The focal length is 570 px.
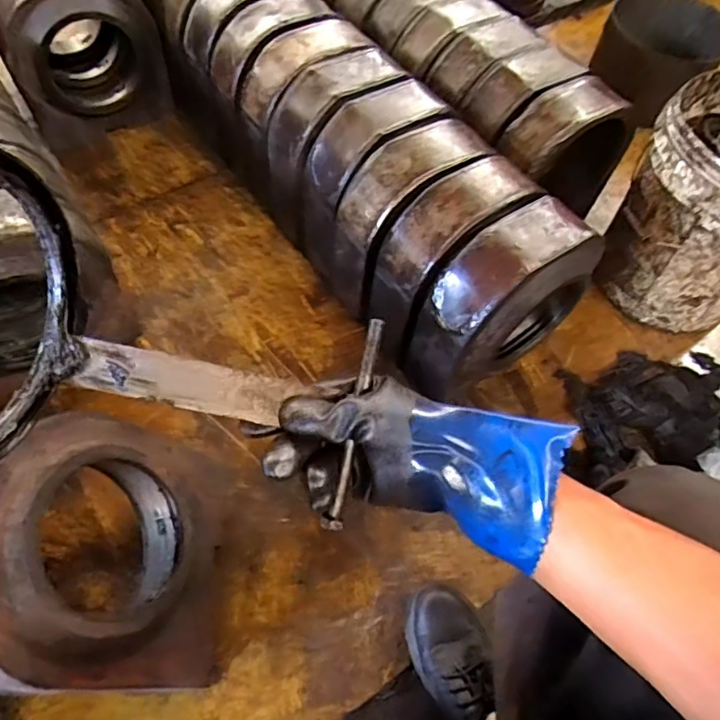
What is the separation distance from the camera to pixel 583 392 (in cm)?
104.6

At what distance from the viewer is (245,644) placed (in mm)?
781

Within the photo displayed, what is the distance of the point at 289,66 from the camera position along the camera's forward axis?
3.257 feet

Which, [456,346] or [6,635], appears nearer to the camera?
[6,635]

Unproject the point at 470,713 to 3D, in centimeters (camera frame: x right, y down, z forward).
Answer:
(13.2, 42.3, 68.0)

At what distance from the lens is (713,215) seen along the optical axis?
0.959 metres

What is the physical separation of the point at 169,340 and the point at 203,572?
0.456 meters

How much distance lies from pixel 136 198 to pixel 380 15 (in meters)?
0.638

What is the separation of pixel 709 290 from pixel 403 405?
957 mm

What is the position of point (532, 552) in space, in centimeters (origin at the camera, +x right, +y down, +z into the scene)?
(11.2, 12.5, 37.1)

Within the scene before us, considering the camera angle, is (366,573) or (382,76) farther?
(382,76)

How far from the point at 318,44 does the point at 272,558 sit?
873 mm

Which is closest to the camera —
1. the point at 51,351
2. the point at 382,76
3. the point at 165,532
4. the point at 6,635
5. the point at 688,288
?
the point at 51,351

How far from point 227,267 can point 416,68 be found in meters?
0.543

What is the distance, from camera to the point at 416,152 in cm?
87.1

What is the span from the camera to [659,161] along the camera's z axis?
39.21 inches

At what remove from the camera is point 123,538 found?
2.827 ft

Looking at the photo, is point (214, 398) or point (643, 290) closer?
point (214, 398)

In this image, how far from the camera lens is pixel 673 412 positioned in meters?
1.029

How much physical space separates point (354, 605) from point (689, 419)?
682 mm

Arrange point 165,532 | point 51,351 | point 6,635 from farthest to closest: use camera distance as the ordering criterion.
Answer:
point 165,532 > point 6,635 > point 51,351

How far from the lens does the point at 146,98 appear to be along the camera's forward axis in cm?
131.4

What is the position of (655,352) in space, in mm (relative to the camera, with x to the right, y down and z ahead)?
(603, -16, 1160)
